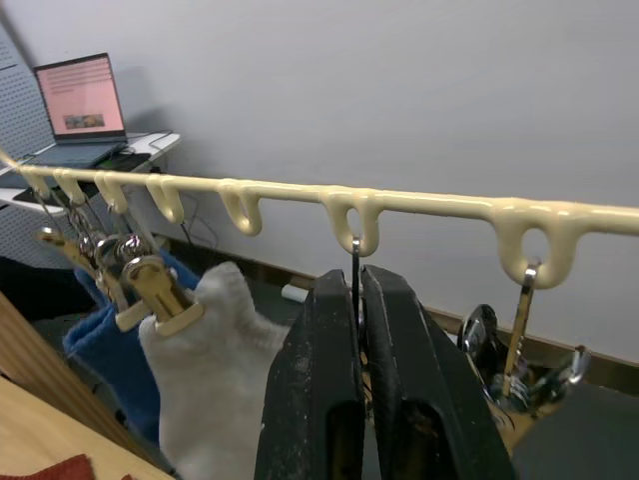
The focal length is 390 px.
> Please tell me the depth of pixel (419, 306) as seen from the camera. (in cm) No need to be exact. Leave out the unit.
8
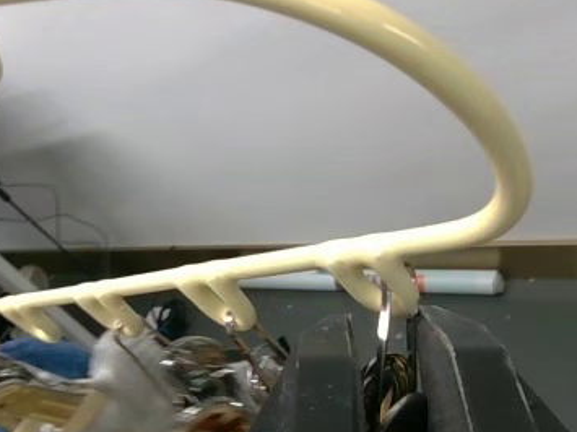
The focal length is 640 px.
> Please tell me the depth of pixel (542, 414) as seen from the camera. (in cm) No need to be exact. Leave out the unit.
7
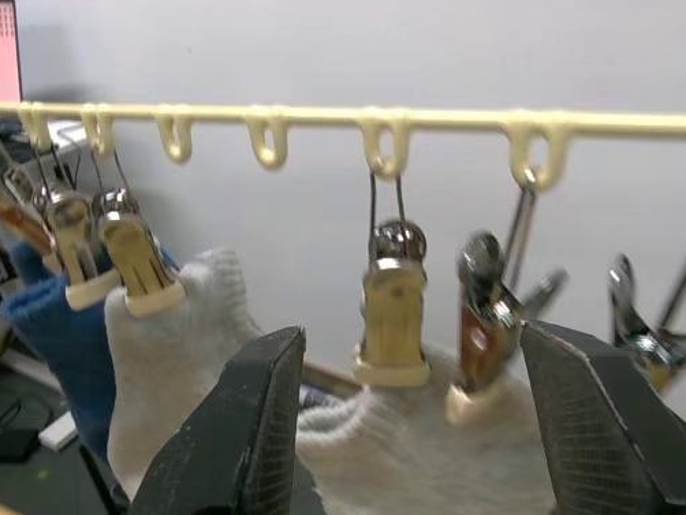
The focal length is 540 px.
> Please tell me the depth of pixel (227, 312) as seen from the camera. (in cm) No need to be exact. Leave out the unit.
23
